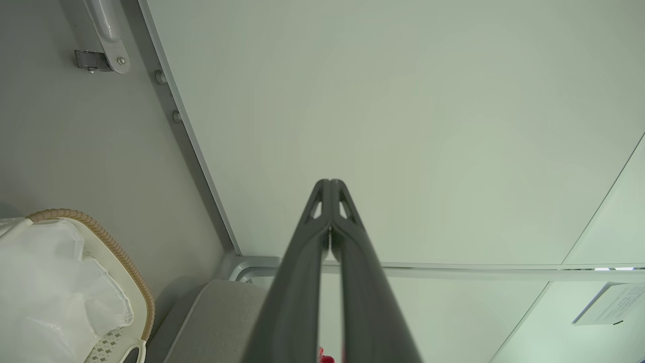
Query: is point [279, 60] further away than 100 cm from cam
Reply YES or NO.
Result: NO
Query: Can you tell how far point [444, 245] is from the camera? Tell me briefly.
Result: The distance between the lens and point [444, 245] is 79.2 cm.
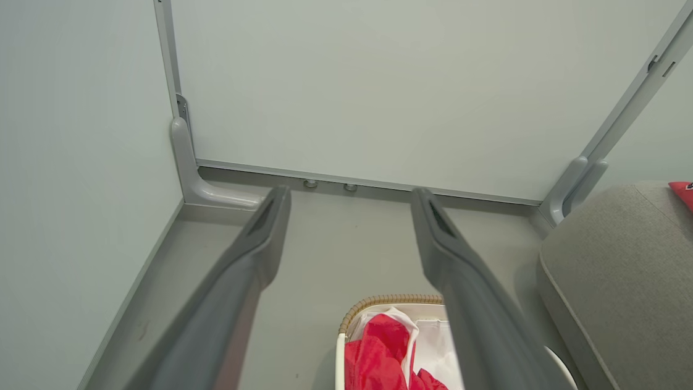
Query: is point [273, 318] further away than 110 cm from cam
Reply YES or NO.
Result: NO
Query: Can you tell how far point [664, 295] is from the camera? Tell me briefly.
Result: The distance between the lens and point [664, 295] is 39.6 cm.
